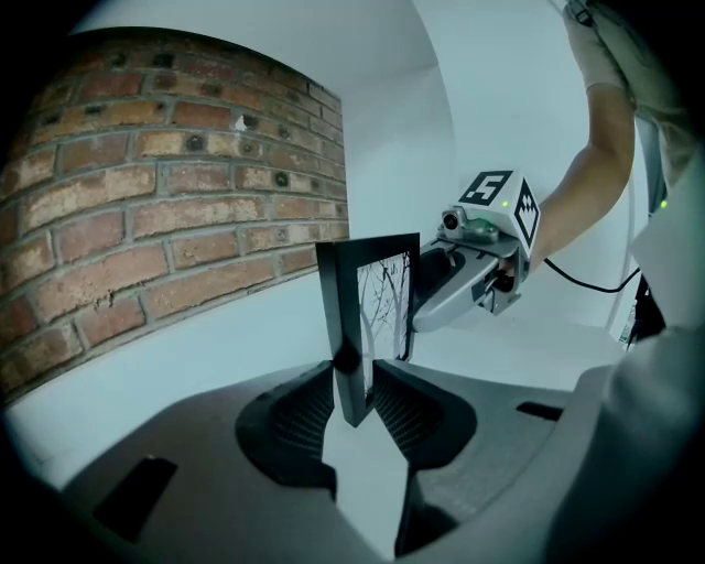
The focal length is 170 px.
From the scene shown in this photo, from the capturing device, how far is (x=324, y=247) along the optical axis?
0.09m

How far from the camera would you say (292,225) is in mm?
356

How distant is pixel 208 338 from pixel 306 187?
1.223ft

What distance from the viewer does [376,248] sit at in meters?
0.10

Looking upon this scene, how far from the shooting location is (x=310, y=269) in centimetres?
41.9

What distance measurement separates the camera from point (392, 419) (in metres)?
0.08

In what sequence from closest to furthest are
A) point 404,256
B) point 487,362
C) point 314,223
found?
point 404,256
point 487,362
point 314,223

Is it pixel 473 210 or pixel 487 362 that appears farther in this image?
pixel 487 362

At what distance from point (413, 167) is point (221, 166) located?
1.155ft

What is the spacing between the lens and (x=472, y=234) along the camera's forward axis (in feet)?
0.49

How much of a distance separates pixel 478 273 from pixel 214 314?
11.54 inches

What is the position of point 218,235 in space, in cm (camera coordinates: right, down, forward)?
(-22.8, -7.8, 23.1)

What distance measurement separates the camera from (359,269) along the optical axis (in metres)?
0.10

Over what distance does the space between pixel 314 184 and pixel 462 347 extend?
527 mm

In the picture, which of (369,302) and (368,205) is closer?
(369,302)

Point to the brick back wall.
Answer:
[165, 198]

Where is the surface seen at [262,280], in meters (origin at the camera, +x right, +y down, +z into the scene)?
(-0.186, -0.002, 0.315)

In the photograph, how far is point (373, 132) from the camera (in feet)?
0.95
